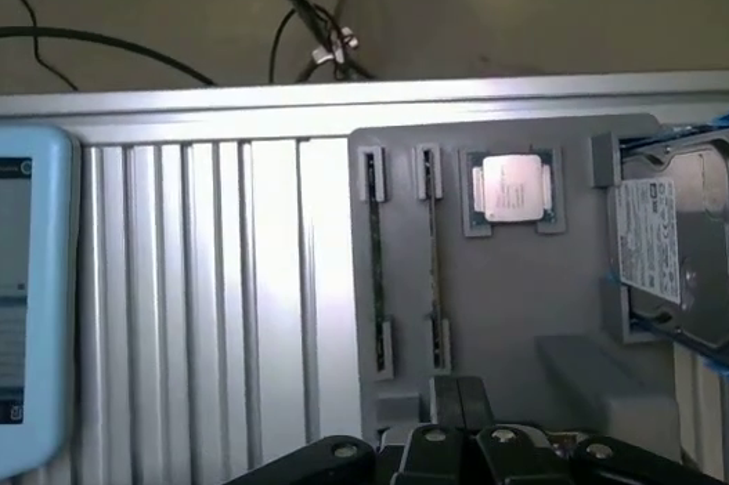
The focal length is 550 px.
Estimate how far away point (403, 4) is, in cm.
122.9
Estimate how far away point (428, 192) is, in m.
0.343
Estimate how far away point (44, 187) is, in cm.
33.3
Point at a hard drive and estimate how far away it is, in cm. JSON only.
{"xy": [706, 263], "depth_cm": 23.7}
